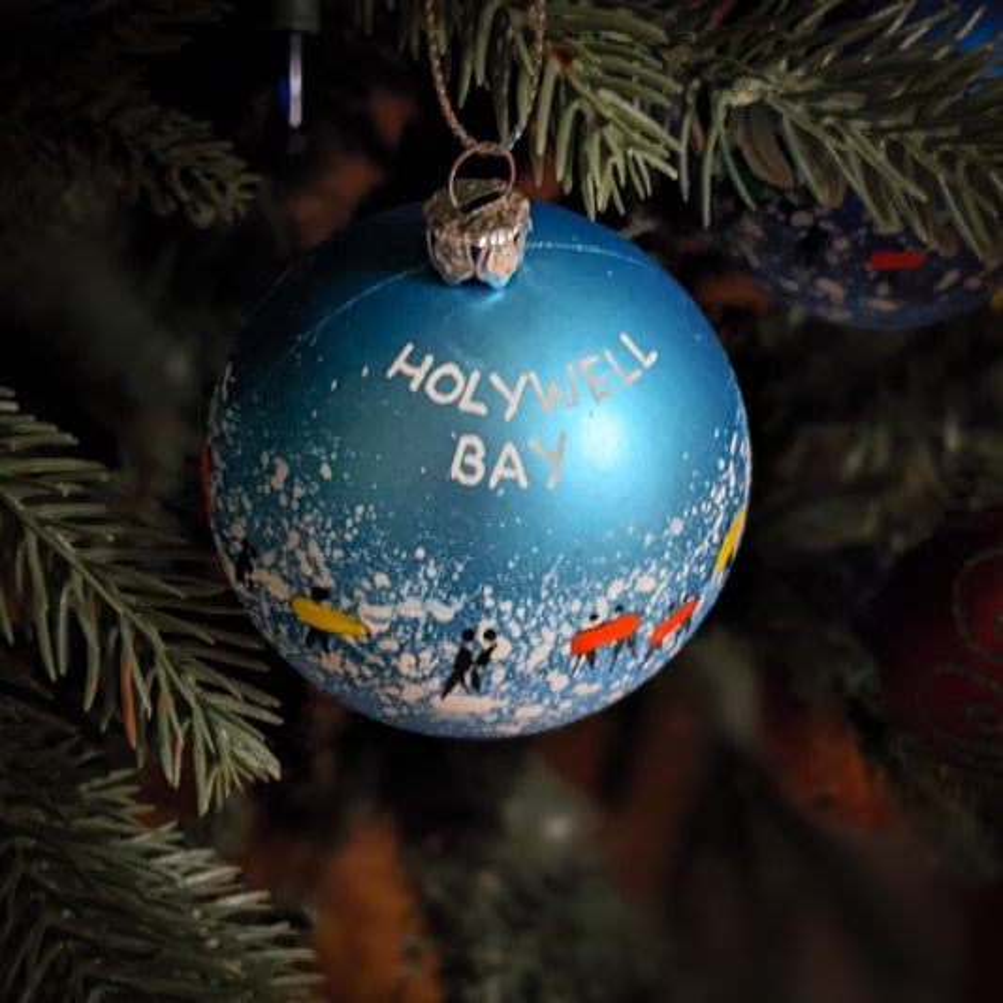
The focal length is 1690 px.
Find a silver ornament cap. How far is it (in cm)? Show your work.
Pixel: (477, 224)
Opposite edges: (465, 281), (490, 143)
Size in pixels = sqrt((490 - 465)^2 + (281 - 143)^2) = 140 px
True size ≈ 2.0 cm
Distance from the camera = focal length * true size / size in pixels = 1690 * 2.0 / 140 = 24.1 cm
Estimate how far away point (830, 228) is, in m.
0.286
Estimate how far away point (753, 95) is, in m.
0.258
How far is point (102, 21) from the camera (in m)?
0.299
